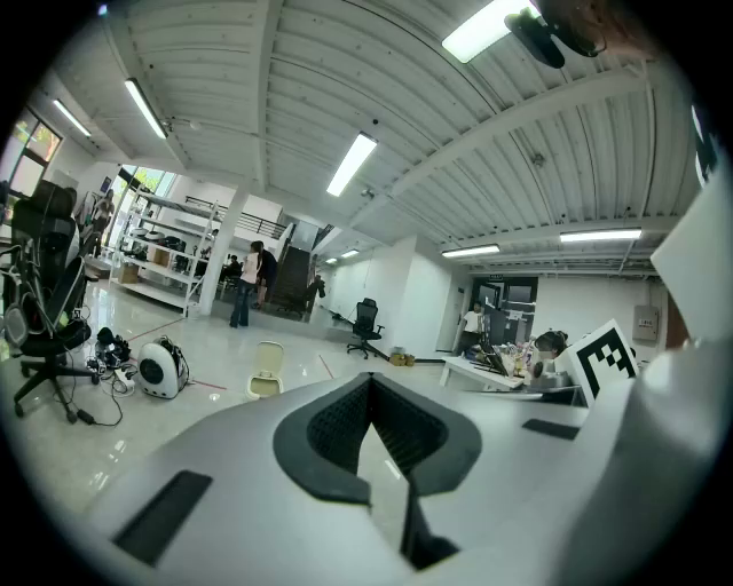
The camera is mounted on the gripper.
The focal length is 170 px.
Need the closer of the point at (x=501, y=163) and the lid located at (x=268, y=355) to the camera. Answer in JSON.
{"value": "lid located at (x=268, y=355)"}
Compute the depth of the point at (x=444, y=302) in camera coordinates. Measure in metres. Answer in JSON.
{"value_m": 4.01}
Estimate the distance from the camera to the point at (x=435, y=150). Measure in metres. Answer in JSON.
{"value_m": 1.55}
